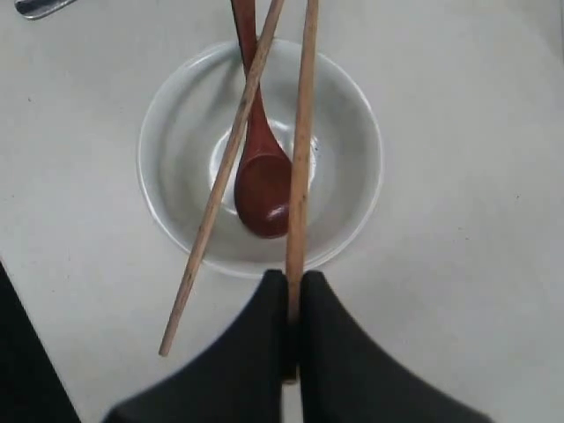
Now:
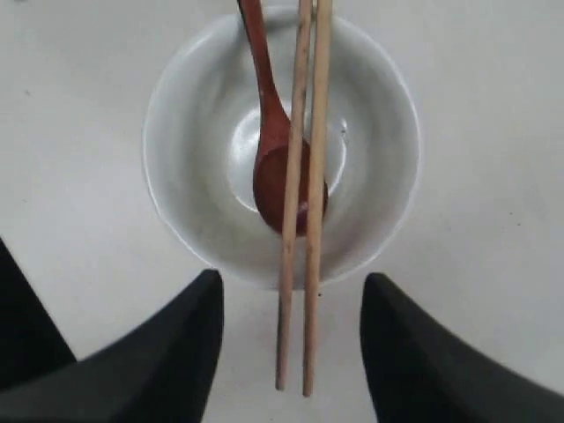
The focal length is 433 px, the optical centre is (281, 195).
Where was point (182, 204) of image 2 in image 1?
[172, 202]
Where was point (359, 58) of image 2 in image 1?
[331, 85]
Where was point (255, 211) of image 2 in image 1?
[234, 213]
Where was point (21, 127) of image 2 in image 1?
[21, 129]
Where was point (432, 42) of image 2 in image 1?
[392, 79]
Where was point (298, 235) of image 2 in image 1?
[272, 237]
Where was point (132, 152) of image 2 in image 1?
[124, 158]
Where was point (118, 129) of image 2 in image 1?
[113, 136]
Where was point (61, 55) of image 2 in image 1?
[64, 67]
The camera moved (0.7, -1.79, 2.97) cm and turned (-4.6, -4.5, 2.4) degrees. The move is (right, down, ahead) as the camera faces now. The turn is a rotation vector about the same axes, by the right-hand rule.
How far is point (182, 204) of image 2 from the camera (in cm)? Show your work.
In image 1: (172, 202)
Lens distortion: small
Corrected for the turn = (172, 202) rotated by (4.6, 4.5, -2.4) degrees = (207, 171)
Parallax in y = 171 - 204 = -33 px
Pixels from centre = 171 - 195 = -24 px
Depth = (focal length * move down - pixels from centre * move ahead) / parallax = (433 * (-1.79) - (-24) * 2.97) / (-33) = (-775.07 - (-71.28)) / (-33) = -703.79 / (-33) = 21.3 cm
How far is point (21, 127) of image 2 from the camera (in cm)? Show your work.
In image 1: (21, 129)
Lens distortion: small
Corrected for the turn = (21, 129) rotated by (4.6, 4.5, -2.4) degrees = (59, 107)
Parallax in x = 59 - 21 = 38 px
Pixels from centre = 59 - 281 = -222 px
Depth = (focal length * move right - pixels from centre * move ahead) / parallax = (433 * 0.7 - (-222) * 2.97) / 38 = (303.1 - (-659.34)) / 38 = 962.44 / 38 = 25.3 cm
